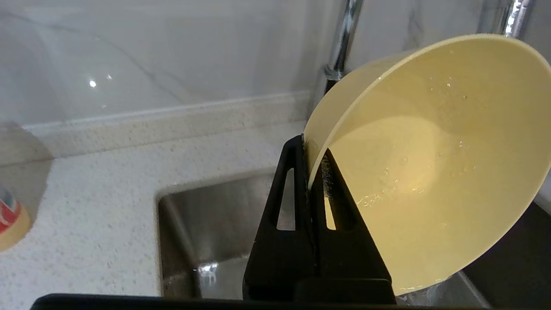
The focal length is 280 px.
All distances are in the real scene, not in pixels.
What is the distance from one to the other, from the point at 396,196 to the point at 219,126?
35.8 centimetres

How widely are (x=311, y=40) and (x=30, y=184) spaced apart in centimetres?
46.6

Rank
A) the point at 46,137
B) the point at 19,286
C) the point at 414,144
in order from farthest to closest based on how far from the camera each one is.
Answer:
1. the point at 46,137
2. the point at 19,286
3. the point at 414,144

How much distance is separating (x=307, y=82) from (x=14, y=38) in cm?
40.5

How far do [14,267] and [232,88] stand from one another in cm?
35.3

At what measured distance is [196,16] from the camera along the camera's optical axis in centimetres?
37.5

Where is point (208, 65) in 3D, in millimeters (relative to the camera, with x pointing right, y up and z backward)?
(-103, 141, -421)

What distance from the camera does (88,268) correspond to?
0.304m

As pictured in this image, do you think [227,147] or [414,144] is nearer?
[414,144]

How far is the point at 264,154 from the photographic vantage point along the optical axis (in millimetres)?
456

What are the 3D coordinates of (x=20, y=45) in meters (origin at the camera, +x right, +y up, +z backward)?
(-0.311, 0.137, -0.334)

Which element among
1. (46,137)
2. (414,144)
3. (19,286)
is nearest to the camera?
(414,144)

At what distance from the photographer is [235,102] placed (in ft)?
1.552

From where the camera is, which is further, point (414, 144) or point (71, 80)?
point (71, 80)

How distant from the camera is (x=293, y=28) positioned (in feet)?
1.406

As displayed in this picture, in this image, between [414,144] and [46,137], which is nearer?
[414,144]

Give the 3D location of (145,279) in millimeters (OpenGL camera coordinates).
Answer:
(-143, -131, -298)

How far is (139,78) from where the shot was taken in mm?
399

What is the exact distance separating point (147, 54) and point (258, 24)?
164 millimetres

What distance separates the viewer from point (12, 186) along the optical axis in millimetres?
381

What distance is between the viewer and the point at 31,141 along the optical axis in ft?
1.311

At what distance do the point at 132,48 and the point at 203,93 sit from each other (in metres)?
0.116

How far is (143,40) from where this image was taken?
0.372m
